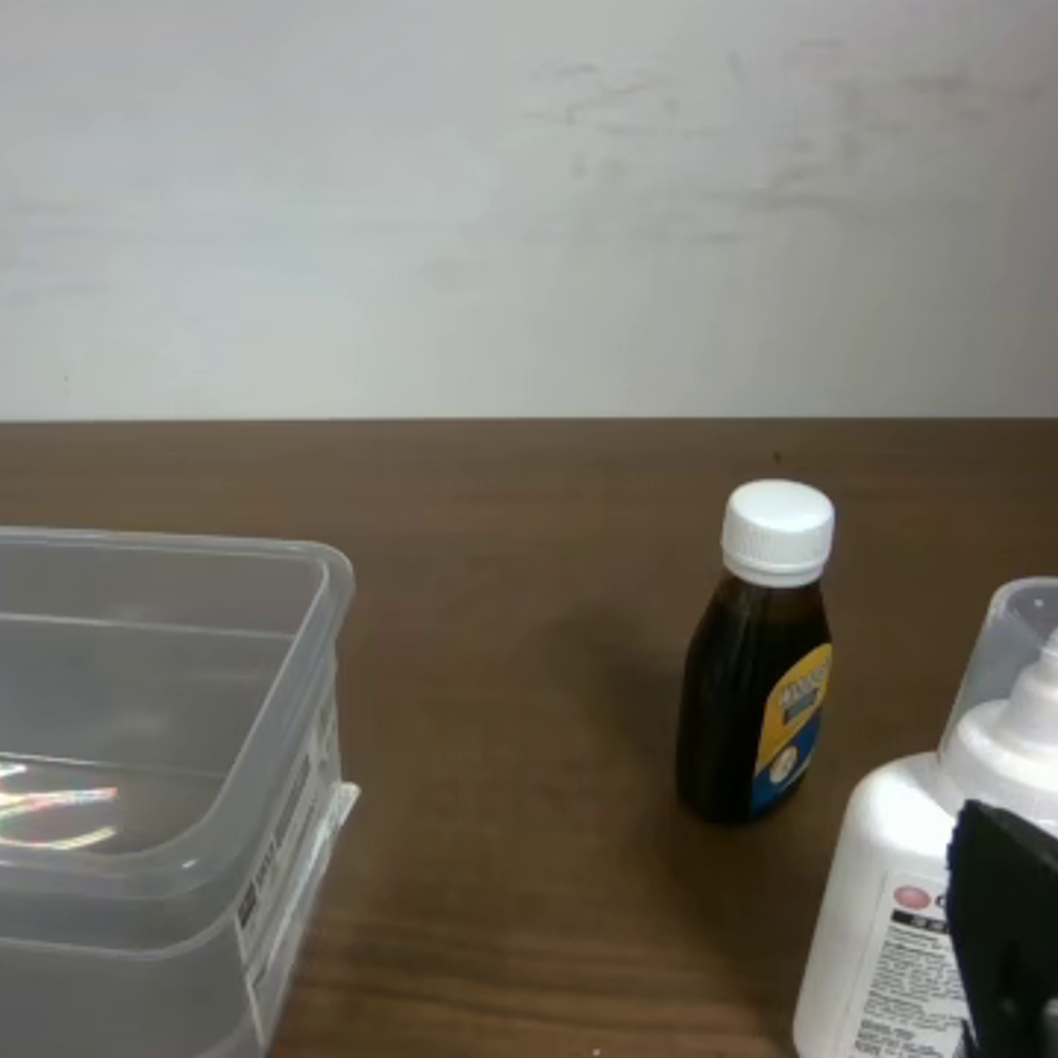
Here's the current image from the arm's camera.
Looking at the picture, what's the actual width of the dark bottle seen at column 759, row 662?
1.7 inches
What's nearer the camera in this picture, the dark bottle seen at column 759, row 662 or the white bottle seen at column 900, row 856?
the white bottle
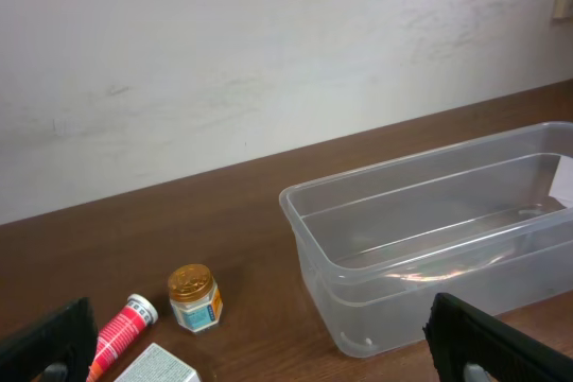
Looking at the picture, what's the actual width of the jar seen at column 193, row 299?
1.7 inches
